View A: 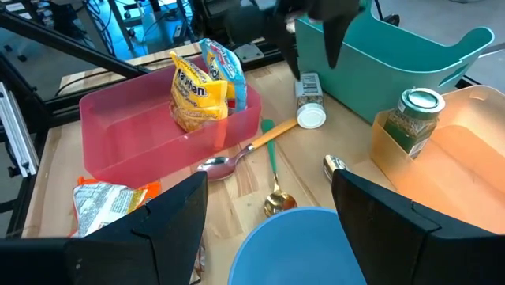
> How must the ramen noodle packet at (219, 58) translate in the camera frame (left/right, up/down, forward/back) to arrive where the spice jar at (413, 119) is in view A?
0.229 m to the right, then 0.099 m down, then 0.099 m back
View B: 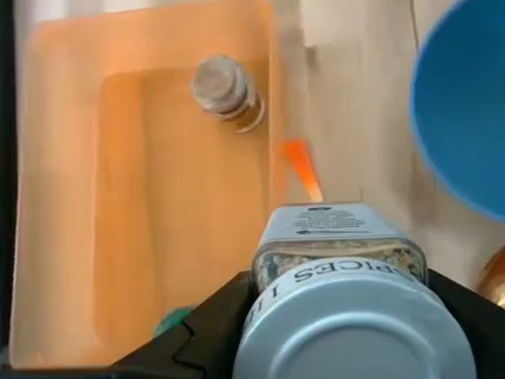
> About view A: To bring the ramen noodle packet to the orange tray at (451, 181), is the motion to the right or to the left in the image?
Right
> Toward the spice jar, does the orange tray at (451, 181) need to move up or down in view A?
Up
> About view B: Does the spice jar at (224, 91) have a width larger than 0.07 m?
No
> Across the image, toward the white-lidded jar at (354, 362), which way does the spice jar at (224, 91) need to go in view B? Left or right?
Right
